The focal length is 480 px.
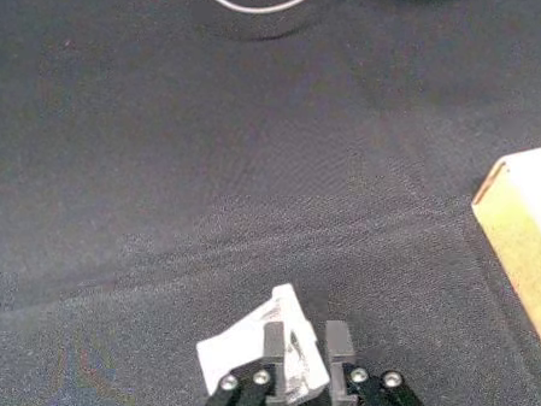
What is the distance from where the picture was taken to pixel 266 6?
307 millimetres

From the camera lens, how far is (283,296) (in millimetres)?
154

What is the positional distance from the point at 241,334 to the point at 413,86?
0.571 ft

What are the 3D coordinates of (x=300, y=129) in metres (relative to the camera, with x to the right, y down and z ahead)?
(0.016, -0.040, 0.256)

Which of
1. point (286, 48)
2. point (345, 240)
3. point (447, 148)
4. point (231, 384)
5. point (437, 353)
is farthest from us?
point (286, 48)

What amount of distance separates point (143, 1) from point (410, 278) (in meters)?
0.24

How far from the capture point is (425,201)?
0.23 metres

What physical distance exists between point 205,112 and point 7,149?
107 mm

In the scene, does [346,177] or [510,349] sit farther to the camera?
[346,177]

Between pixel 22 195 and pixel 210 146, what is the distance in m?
0.10

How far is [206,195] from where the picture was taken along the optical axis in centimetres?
23.6

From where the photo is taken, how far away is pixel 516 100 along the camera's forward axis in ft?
0.88

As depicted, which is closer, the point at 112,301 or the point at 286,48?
the point at 112,301

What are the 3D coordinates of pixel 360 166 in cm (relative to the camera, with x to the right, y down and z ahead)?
(4.7, -1.9, 24.4)

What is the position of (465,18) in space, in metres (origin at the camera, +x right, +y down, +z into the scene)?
(0.127, -0.120, 0.301)

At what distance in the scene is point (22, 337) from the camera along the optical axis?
202 millimetres

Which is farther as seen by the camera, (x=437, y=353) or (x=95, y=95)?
(x=95, y=95)

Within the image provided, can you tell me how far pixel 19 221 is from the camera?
230mm

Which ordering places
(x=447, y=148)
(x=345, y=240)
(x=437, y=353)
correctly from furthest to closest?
(x=447, y=148) > (x=345, y=240) > (x=437, y=353)

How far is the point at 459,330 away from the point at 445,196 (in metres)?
0.07

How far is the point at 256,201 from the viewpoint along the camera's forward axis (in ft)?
0.77

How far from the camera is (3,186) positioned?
0.24 meters

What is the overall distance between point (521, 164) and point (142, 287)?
17.1cm
